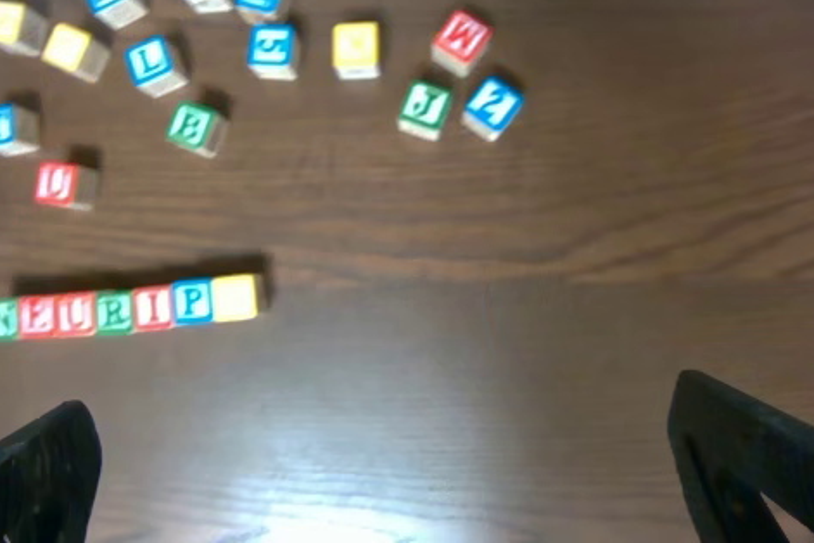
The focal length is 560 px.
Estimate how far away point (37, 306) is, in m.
0.413
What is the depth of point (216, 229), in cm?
43.2
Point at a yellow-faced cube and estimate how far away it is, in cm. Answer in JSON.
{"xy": [355, 33], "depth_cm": 39.9}
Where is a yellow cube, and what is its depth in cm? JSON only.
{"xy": [235, 289], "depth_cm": 39.6}
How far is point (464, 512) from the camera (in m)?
0.397
